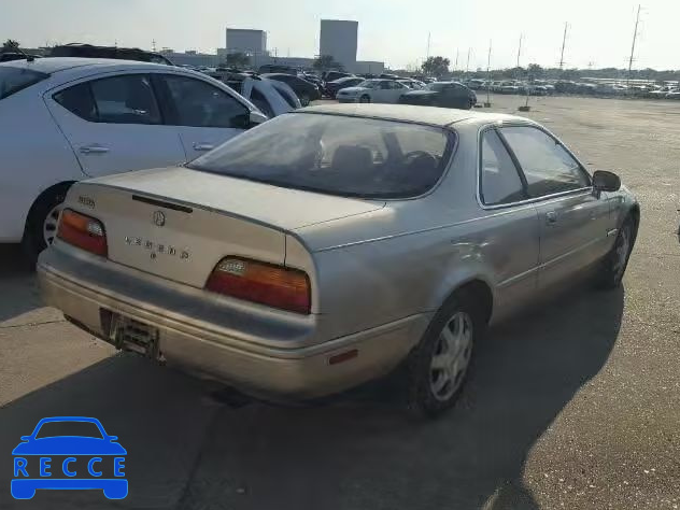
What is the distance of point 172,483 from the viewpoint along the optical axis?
2815mm

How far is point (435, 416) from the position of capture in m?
3.43

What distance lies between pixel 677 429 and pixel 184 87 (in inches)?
177

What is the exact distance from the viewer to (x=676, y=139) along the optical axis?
2390 cm

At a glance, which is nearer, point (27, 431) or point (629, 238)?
point (27, 431)

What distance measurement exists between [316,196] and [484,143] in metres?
1.16

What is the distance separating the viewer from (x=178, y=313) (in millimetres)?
2810

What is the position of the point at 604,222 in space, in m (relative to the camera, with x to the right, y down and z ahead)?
(1.91, -0.24, 5.09)

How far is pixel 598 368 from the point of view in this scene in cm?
427

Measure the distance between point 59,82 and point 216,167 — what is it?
2.20 metres

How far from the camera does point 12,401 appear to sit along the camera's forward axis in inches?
133

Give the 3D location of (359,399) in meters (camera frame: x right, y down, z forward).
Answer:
(0.10, 0.71, 3.47)

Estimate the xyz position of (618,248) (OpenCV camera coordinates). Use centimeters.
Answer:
(224, -6, 566)

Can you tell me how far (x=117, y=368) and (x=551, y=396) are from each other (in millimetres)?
2370

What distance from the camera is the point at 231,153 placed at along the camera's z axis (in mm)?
3930

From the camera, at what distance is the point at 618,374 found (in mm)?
4199

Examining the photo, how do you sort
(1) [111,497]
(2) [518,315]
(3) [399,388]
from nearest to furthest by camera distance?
(1) [111,497], (3) [399,388], (2) [518,315]

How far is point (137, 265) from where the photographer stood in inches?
121

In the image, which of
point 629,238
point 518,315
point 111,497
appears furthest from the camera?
point 629,238

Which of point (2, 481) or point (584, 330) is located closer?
point (2, 481)

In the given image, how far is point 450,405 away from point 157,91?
12.1 ft

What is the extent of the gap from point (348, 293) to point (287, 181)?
0.95m

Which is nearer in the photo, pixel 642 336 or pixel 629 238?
pixel 642 336
